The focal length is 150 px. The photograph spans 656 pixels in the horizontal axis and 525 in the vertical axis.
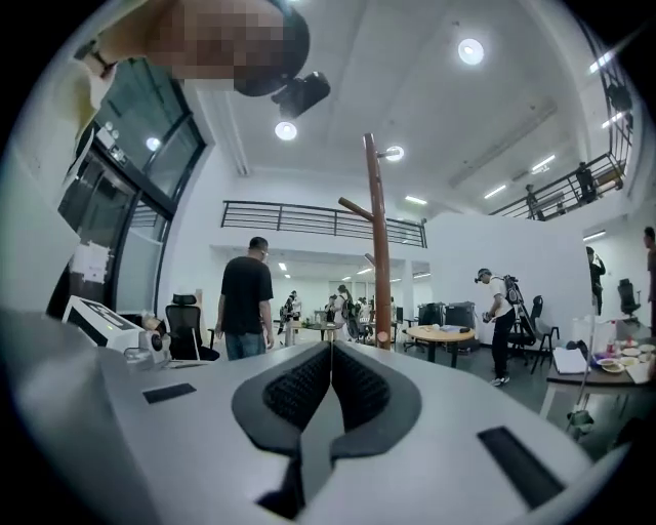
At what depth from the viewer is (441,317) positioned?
3383mm

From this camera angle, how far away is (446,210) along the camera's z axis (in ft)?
20.495

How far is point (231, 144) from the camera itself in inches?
120.72

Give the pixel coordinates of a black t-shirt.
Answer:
(247, 297)

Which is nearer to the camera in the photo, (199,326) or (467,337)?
(467,337)

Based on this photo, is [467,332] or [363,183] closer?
[467,332]

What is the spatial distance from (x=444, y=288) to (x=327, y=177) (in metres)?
5.077

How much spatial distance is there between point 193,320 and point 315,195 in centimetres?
448.2

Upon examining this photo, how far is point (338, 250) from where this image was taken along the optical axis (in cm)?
414.9

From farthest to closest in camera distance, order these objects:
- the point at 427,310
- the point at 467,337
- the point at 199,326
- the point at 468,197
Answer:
the point at 468,197 → the point at 427,310 → the point at 199,326 → the point at 467,337

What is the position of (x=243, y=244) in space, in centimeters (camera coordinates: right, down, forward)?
(-231.4, -54.4, 366.3)

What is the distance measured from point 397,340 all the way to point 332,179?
557.5 cm

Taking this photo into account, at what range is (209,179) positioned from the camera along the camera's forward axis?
288.7 cm

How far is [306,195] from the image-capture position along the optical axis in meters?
4.607

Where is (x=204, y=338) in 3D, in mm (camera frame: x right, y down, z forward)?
(-3203, 1827, 2997)

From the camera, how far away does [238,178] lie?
4.171 meters

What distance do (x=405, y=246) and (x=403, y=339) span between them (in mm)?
2892

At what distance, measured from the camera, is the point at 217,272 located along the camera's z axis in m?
3.931
